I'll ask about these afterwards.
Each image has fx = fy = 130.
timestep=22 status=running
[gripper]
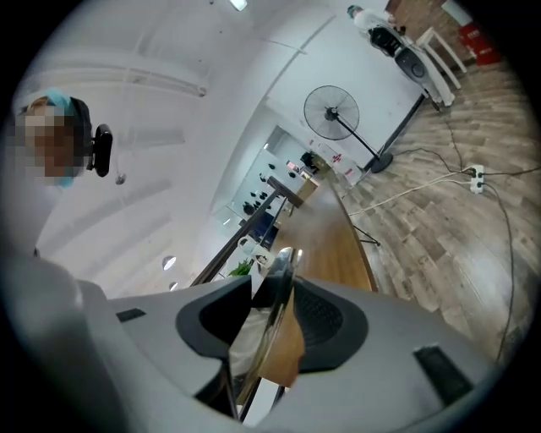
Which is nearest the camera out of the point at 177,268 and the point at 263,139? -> The point at 263,139
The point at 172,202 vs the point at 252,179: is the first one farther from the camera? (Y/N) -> N
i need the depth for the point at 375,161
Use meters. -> 1.61 metres
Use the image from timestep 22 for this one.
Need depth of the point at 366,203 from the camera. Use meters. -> 1.41 metres
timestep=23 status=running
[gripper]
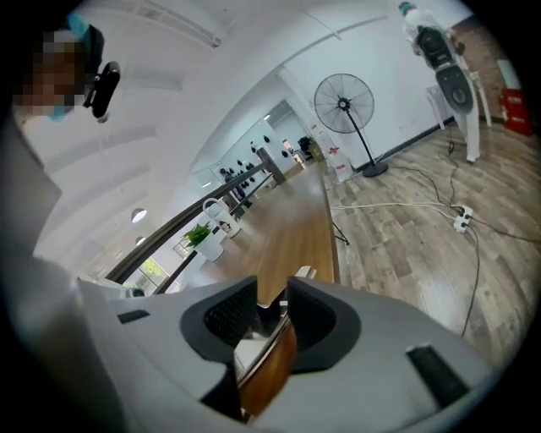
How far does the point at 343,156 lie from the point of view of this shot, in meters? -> 1.93 metres
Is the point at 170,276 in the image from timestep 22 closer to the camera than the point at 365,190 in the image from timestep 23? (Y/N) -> N
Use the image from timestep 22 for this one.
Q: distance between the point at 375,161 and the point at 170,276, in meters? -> 8.23 metres
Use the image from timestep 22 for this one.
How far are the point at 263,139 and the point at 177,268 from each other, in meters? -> 6.73 metres
